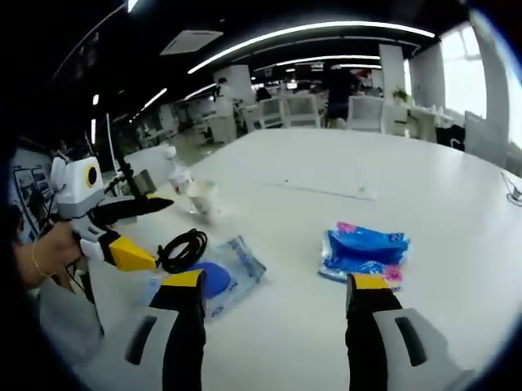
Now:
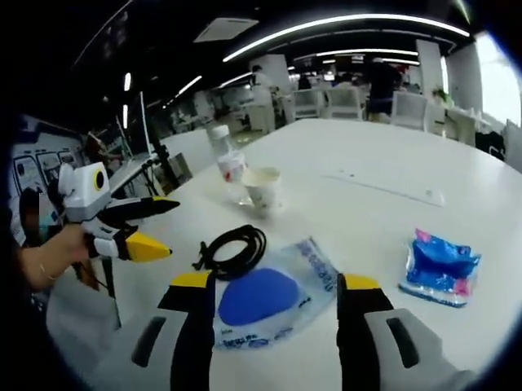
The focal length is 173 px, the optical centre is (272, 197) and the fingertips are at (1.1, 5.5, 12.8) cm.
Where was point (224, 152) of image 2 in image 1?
[173, 169]
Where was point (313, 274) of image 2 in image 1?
[240, 264]
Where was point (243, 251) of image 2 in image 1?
[185, 250]
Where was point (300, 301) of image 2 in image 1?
[230, 286]
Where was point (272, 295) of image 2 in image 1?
[209, 282]
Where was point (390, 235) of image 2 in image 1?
[314, 230]
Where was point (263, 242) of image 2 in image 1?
[205, 242]
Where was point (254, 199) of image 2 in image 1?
[197, 208]
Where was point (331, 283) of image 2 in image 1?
[252, 270]
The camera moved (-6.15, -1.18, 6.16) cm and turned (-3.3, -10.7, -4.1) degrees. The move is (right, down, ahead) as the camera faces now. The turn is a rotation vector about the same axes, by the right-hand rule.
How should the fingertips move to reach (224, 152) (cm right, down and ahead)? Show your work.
In image 1: (173, 169)
Lens distortion: too large to triangulate
Estimated depth ≈ 32.4 cm
Right of the camera ≈ -9.4 cm
Down from the camera ≈ -8.9 cm
Offset = (right, down, depth) − fingertips = (-9.4, -8.9, 32.4) − (1.1, 5.5, 12.8) = (-10.5, -14.4, 19.6) cm
Between the fingers? no
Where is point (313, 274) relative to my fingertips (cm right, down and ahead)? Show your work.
In image 1: (240, 264)
Lens distortion: too large to triangulate
Estimated depth ≈ 20.0 cm
Right of the camera ≈ 5.2 cm
Down from the camera ≈ 9.9 cm
Offset = (right, down, depth) − fingertips = (5.2, 9.9, 20.0) − (1.1, 5.5, 12.8) = (4.1, 4.4, 7.2) cm
Between the fingers? no
